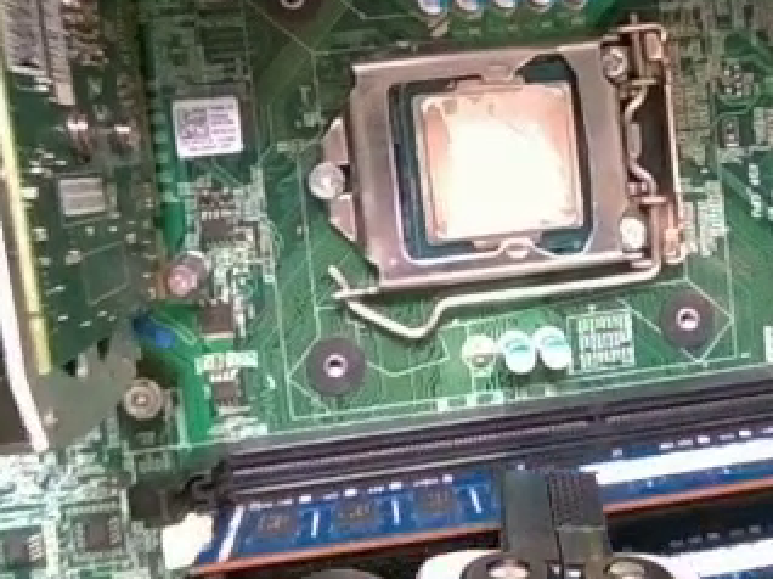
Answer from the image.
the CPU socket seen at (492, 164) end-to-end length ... 76 millimetres
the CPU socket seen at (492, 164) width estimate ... 47 millimetres
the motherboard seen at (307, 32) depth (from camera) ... 193 millimetres
